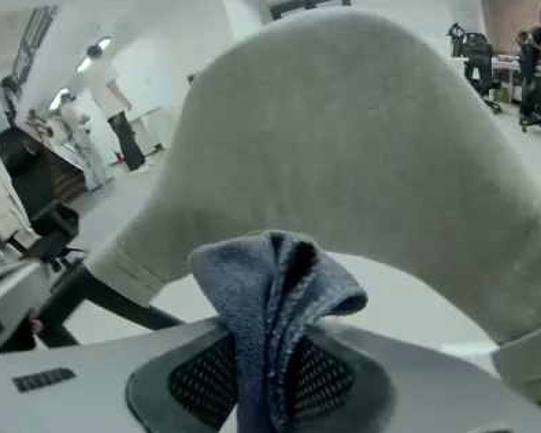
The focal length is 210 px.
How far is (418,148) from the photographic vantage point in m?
0.134

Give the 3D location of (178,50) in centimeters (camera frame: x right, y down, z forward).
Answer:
(-146.9, -268.7, 259.8)

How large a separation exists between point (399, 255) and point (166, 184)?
28.3cm

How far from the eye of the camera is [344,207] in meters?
0.204

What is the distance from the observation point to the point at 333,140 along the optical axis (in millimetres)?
180

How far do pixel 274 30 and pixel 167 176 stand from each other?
0.208m

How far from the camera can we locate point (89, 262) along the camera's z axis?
0.694 feet

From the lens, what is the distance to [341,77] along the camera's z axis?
151 millimetres

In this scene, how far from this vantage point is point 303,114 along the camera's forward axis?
185 millimetres

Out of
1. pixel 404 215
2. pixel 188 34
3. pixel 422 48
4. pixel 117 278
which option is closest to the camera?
pixel 422 48

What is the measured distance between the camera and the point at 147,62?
2834mm

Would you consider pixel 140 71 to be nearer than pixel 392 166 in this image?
No

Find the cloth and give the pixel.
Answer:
(266, 293)

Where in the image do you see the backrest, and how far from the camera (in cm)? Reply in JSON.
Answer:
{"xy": [369, 143], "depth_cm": 16.1}

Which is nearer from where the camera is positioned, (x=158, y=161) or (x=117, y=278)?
(x=117, y=278)

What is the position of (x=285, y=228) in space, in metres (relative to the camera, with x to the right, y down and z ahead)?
(0.019, 0.015, 0.259)

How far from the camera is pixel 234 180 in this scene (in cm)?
24.7

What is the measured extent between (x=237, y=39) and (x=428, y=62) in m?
3.423

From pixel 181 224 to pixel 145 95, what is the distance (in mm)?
4457
